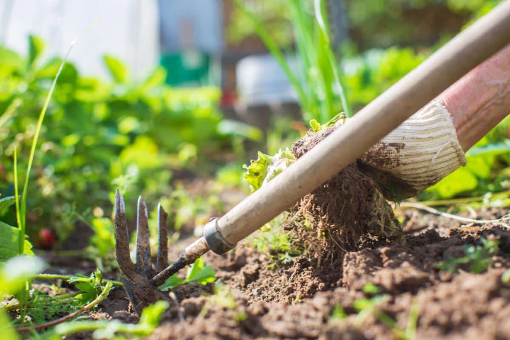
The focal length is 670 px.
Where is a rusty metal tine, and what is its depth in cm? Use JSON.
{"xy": [122, 238], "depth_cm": 79.6}
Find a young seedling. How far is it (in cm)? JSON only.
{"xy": [473, 258], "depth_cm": 64.4}
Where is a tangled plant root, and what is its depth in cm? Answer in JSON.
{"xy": [341, 209], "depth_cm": 76.5}
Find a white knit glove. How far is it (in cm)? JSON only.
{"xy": [415, 153], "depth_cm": 76.5}
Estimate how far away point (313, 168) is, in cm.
67.0
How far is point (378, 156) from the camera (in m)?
0.756
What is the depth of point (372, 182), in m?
0.762
